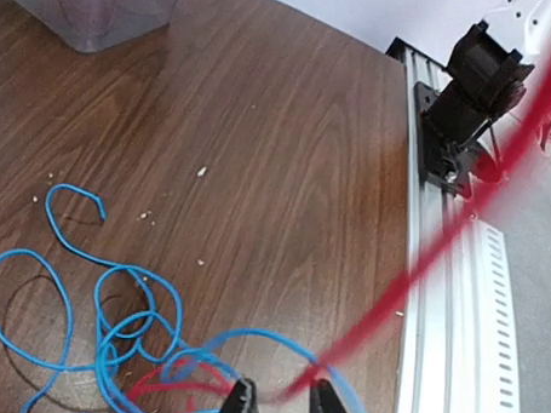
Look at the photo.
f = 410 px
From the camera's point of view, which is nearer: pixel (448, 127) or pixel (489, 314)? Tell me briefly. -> Pretty sure it's pixel (489, 314).
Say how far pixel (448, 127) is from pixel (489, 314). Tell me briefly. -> About 8.7 in apart.
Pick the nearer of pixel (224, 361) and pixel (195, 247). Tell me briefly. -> Pixel (224, 361), I think.
